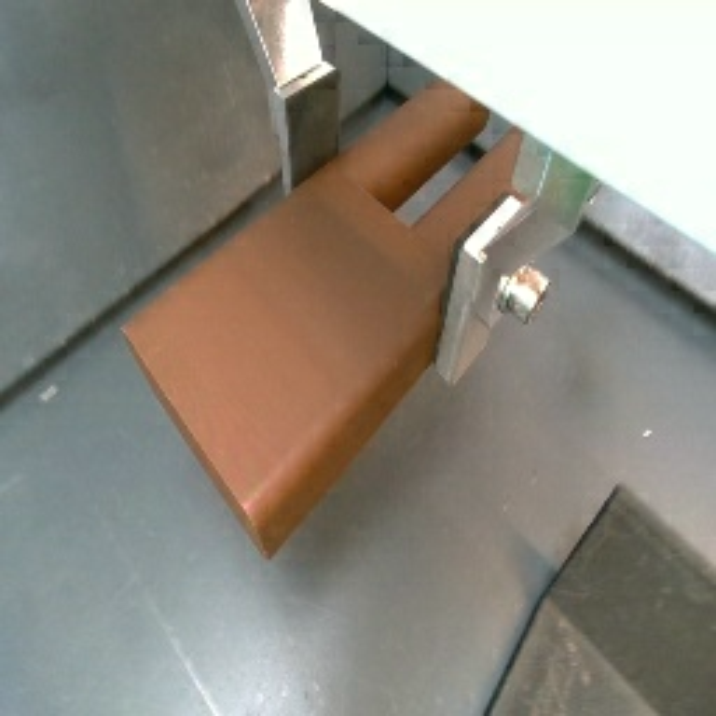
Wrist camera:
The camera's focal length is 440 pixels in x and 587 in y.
If you measured straight from point (76, 465) to point (211, 261) with a ruler, what would you get? Roughly is fine. -> 11 cm
If you measured straight from point (591, 429) to point (37, 370) with a ruler, what would you get? Roughly is fine. -> 25 cm
If you measured straight from point (356, 116) to point (239, 356) with a ruler, what would you get? Roughly is fine. -> 21 cm
please estimate depth for point (356, 116)
Roughly is fine. -> 29 cm
So how far away from us is point (76, 465) in this picture? Roughly is fine. -> 18 cm
